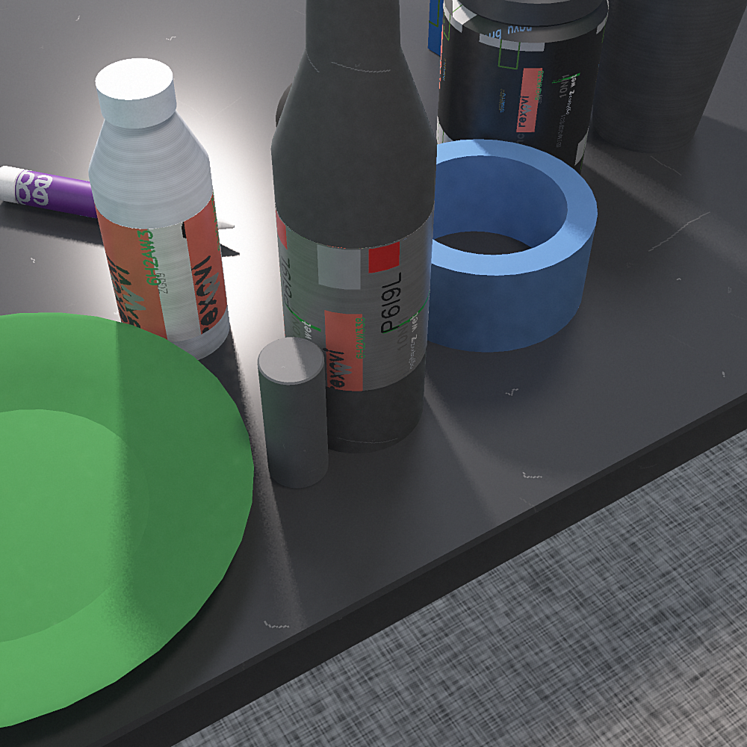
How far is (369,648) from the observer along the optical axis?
125.0cm

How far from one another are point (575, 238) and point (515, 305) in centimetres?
4.1

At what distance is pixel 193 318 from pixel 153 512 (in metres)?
0.095

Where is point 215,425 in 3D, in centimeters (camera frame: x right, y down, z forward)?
(-6.6, 2.2, 46.6)

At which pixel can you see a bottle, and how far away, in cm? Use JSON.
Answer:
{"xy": [157, 210], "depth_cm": 45.1}

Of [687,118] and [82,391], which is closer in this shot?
[82,391]

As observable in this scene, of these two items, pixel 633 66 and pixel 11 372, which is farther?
pixel 633 66

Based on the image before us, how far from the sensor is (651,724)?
3.901ft

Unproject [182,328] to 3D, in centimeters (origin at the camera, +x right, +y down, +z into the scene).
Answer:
(-8.6, -2.0, 50.0)

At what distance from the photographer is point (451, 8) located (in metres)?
0.536

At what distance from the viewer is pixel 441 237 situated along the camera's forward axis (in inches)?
22.84

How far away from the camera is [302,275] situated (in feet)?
1.358

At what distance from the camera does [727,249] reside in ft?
1.885

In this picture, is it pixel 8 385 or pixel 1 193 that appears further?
pixel 1 193

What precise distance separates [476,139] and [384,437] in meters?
0.178

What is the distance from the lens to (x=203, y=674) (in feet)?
1.334

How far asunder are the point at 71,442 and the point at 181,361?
0.193ft

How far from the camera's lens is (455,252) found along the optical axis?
0.498 metres
